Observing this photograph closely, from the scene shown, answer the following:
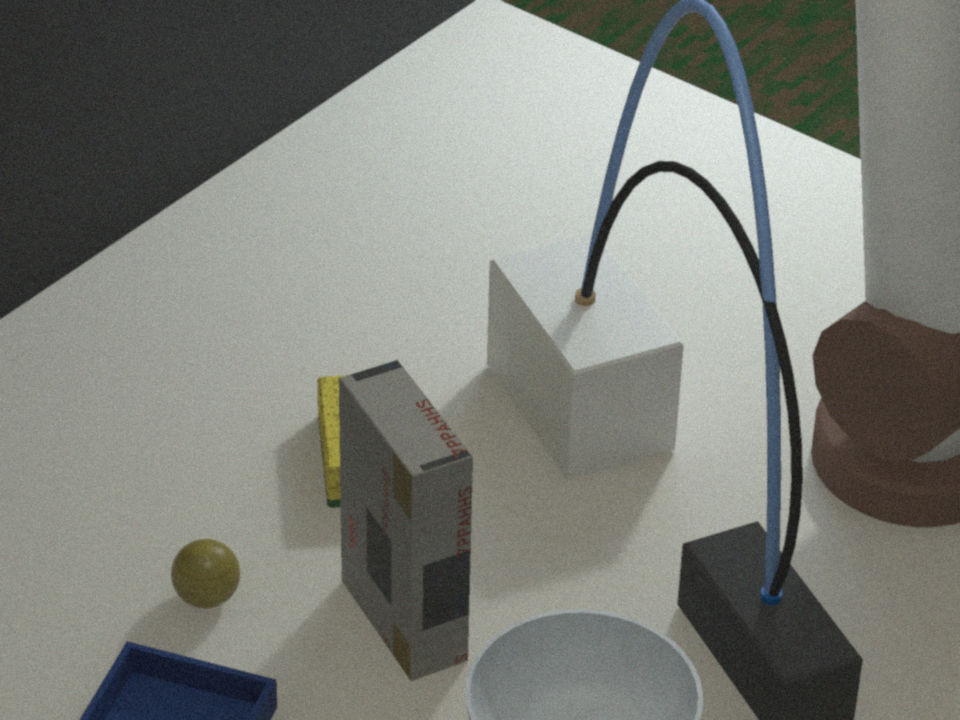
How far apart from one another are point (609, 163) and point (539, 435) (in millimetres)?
196

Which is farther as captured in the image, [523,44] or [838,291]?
[523,44]

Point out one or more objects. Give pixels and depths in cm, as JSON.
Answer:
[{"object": "ball", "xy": [205, 573], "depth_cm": 177.7}]

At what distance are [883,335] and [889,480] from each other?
107mm

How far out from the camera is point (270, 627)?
179.3 cm

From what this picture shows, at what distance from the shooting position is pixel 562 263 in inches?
75.96

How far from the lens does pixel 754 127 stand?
5.446 ft

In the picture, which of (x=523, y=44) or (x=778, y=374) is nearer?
(x=778, y=374)

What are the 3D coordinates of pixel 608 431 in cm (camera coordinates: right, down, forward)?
(8.3, 4.6, 188.8)

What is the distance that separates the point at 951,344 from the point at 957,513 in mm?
124

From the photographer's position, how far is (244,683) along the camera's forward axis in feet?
5.680

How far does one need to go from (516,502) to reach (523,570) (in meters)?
0.063

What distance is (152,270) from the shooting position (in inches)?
81.34

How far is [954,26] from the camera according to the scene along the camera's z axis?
1.699 meters

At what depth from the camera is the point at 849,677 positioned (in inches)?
67.40

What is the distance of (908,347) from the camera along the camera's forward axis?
5.884 ft

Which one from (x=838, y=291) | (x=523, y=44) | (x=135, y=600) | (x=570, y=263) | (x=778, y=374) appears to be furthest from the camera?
(x=523, y=44)

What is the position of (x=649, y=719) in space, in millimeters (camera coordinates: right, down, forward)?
(100, 212, 1726)
